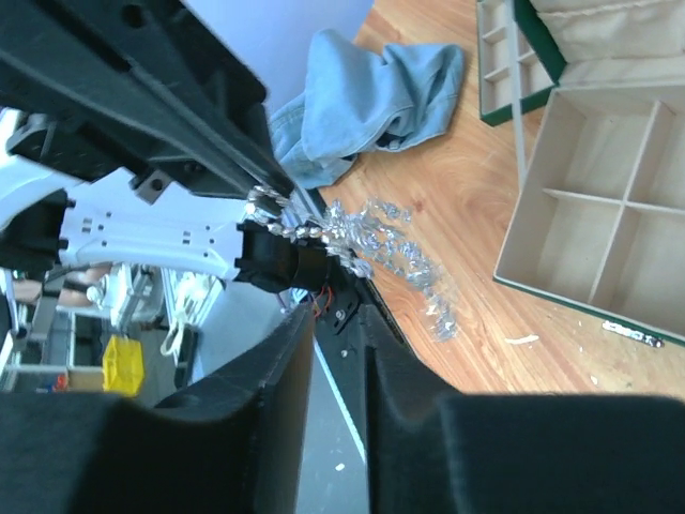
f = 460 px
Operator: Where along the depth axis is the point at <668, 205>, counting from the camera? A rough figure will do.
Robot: About 34cm.
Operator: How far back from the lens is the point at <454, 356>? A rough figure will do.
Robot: About 48cm.
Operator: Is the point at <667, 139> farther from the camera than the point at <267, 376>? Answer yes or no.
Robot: Yes.
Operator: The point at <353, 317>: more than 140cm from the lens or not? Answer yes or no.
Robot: No.
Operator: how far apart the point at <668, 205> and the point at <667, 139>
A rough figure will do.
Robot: About 5cm.
